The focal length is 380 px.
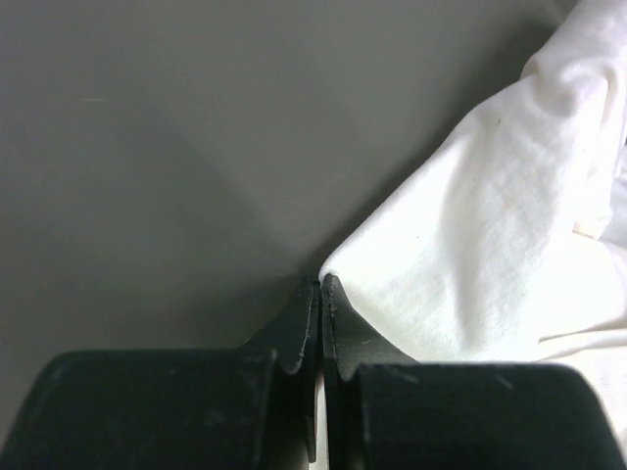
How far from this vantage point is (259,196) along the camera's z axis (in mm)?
138

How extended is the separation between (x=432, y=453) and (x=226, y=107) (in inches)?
5.05

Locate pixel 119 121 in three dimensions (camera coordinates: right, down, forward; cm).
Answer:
(-6.4, -3.6, 12.1)

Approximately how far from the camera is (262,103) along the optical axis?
0.455 feet

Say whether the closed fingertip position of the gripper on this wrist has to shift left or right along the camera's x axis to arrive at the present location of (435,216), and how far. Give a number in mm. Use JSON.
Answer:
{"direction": "right", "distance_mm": 47}

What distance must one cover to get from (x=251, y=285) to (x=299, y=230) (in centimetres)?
2.7

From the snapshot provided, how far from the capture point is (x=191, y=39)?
5.11 inches

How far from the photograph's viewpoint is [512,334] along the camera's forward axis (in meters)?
0.151

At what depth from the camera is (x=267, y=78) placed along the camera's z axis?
0.140m

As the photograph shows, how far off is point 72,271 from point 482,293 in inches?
5.74

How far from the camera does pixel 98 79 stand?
0.119 meters

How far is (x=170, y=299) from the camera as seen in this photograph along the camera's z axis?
12.6cm

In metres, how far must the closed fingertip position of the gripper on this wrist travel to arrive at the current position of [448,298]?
0.052

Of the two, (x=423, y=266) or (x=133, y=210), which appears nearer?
(x=133, y=210)

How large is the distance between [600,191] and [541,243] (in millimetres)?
48

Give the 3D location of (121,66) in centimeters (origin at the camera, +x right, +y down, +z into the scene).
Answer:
(-6.3, -5.4, 12.1)

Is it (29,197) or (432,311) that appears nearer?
(29,197)

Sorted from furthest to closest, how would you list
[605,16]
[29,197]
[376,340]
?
[605,16] > [29,197] > [376,340]

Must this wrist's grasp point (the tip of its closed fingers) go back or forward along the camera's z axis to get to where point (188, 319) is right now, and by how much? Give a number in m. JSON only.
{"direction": "back", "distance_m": 0.021}

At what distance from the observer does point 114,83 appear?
12.0 centimetres

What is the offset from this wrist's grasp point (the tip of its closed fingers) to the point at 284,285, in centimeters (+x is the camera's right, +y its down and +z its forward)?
(-1.3, -0.1, -0.8)

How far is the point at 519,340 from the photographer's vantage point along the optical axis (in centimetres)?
15.2

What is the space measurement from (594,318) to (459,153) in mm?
104

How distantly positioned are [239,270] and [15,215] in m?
0.068

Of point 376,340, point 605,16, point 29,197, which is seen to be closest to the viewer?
point 376,340

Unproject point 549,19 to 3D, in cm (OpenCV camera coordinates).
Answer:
(12.2, -11.4, 19.9)

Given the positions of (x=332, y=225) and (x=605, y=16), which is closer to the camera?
(x=332, y=225)
